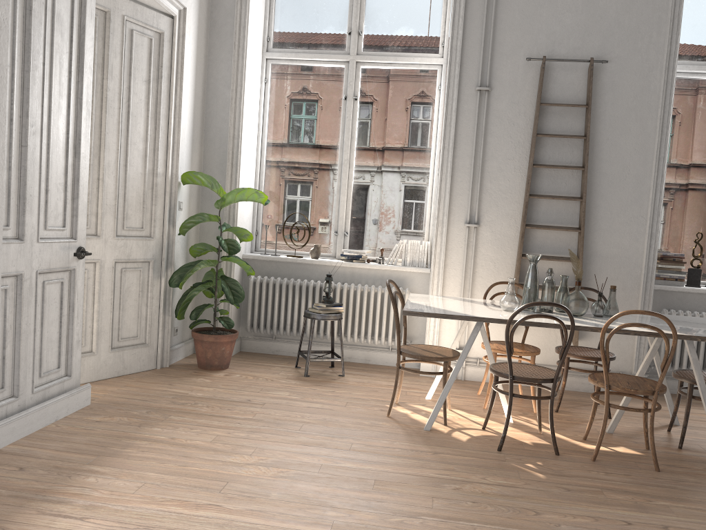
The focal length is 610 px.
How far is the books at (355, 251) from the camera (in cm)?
580.1
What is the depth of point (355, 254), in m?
5.775
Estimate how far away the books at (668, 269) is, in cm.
543.7
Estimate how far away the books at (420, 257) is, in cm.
573.2
